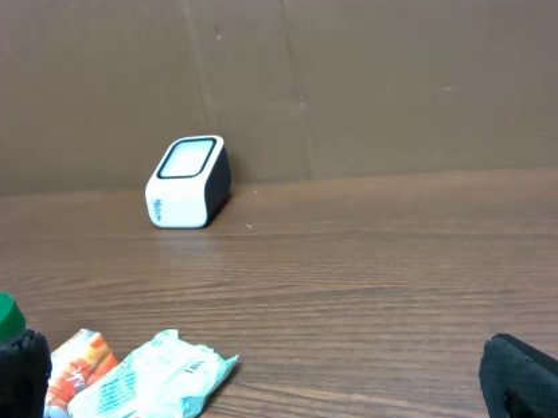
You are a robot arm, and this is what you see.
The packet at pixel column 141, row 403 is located 25 cm from the end effector's fingertips.
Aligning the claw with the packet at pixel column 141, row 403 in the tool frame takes 9 cm left and 18 cm down.
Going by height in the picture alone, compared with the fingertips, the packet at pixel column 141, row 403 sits lower.
